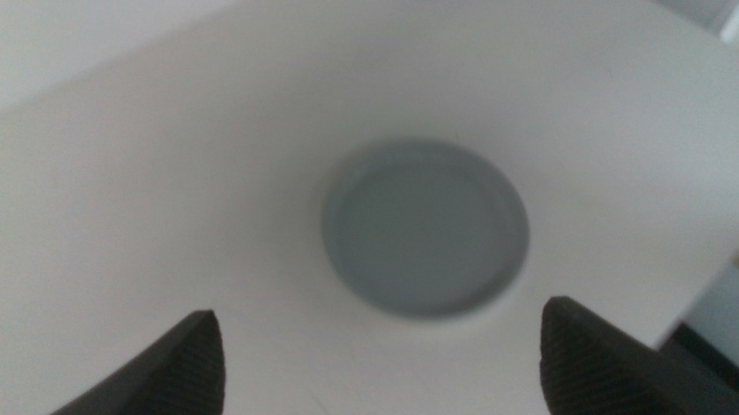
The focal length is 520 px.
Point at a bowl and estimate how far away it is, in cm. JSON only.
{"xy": [426, 226], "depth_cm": 47.0}
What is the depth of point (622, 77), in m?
0.597
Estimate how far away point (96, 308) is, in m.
0.432
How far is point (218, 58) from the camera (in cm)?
62.4
